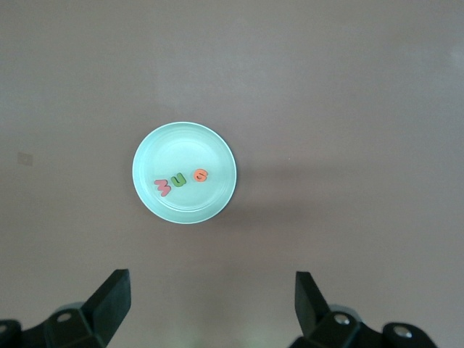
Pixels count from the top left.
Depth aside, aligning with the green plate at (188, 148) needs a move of 74 mm to the left and 66 mm up.
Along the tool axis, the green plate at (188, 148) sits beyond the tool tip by 394 mm.
